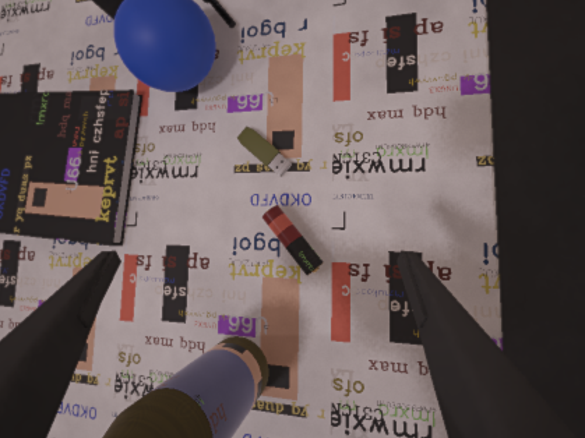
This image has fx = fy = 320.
Input: Is the bottle @ [187, 413] farther from the camera than the book @ [46, 165], or is it the other way around?
a) the book b) the bottle
Output: a
Input: Is pixel [240, 63] farther from the camera than the battery @ [292, 240], or is it the other way around?
a) pixel [240, 63] b) the battery @ [292, 240]
Output: a
Input: Is pixel [278, 144] farther from the camera than the ball @ [164, 38], or is it the other way around?
a) pixel [278, 144] b) the ball @ [164, 38]
Output: a
